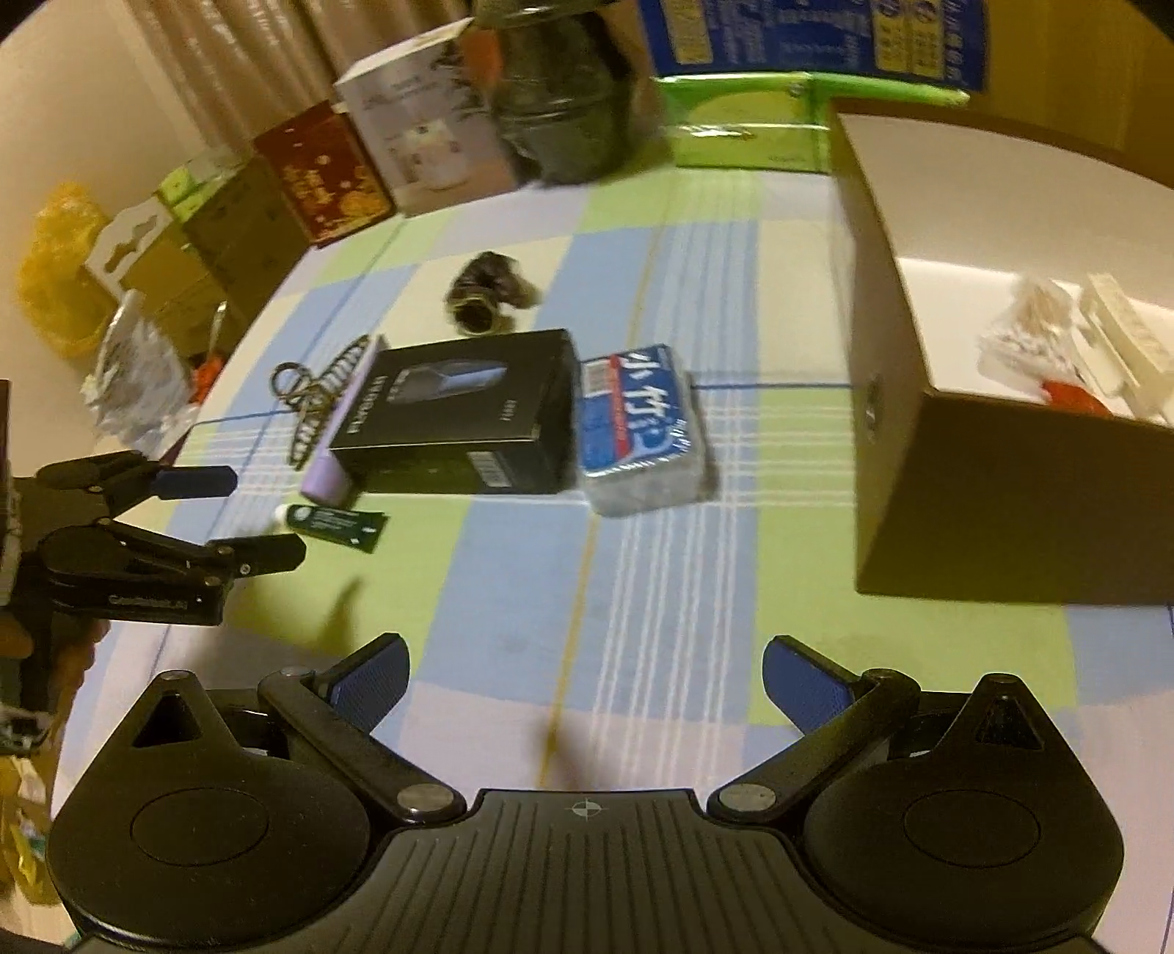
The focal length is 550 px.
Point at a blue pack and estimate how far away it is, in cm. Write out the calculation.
Location: (640, 430)
Edges: (580, 441), (702, 419)
Span in pixels = √((702 − 580)² + (441 − 419)²) = 124 px
Physical span ≈ 5.7 cm
Distance from the camera = focal length × physical span ÷ span in pixels = 550 × 5.7 ÷ 124 = 25.3 cm
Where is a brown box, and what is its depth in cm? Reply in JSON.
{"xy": [1028, 500], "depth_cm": 12.4}
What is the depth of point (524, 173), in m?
0.47
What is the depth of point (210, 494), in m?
0.27
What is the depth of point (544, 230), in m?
0.41
